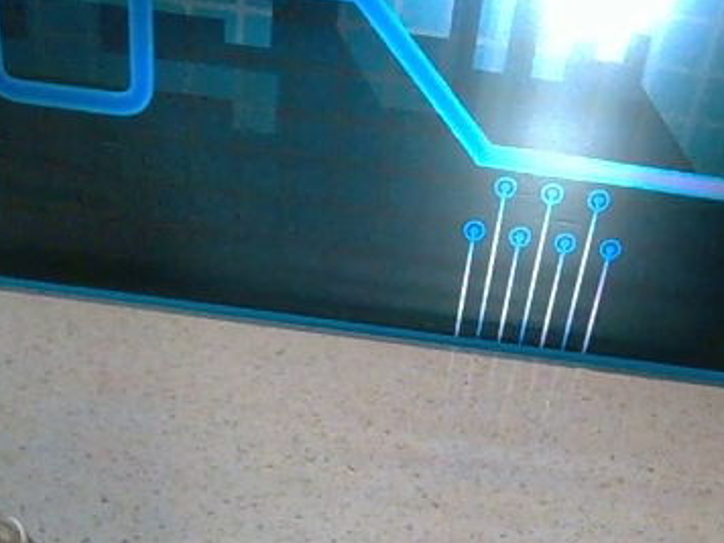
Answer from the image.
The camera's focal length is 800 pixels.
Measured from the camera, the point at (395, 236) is 647 millimeters away.
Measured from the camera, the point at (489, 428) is 541 millimeters away.
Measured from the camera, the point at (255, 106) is 617 millimeters away.
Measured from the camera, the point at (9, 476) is 457 millimeters away.
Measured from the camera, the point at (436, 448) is 515 millimeters away.
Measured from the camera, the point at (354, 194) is 636 millimeters away.
